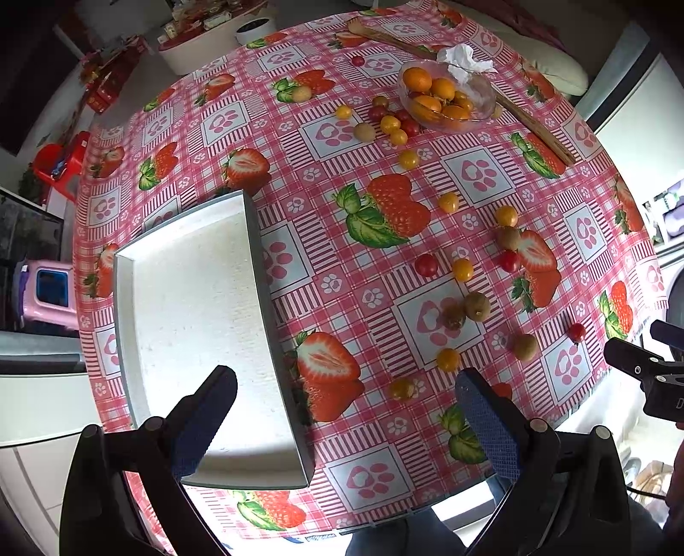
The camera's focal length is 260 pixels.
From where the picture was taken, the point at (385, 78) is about 29 cm away.
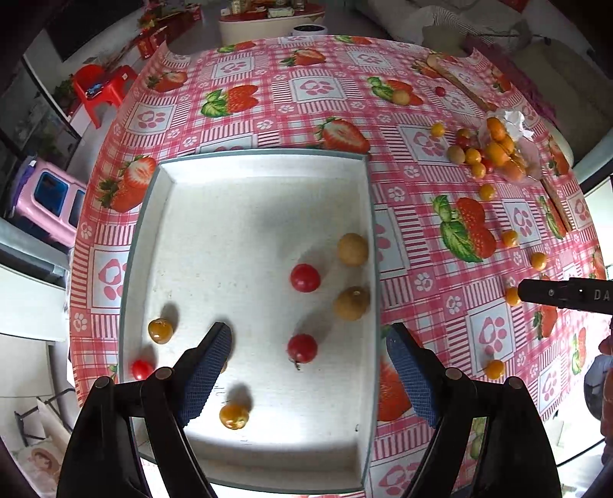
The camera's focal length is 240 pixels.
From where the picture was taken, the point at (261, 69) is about 29 cm away.
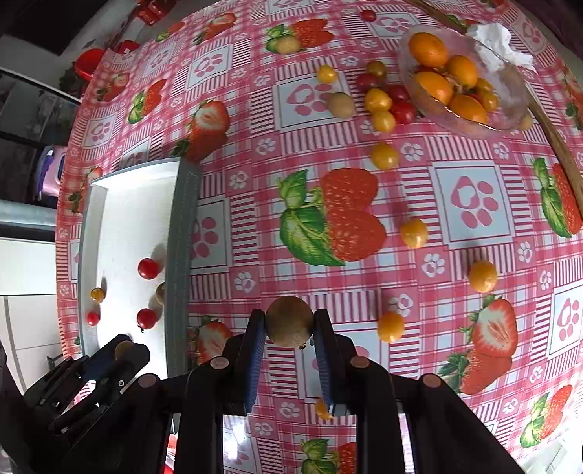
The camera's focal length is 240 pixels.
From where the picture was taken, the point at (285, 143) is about 21 cm away.
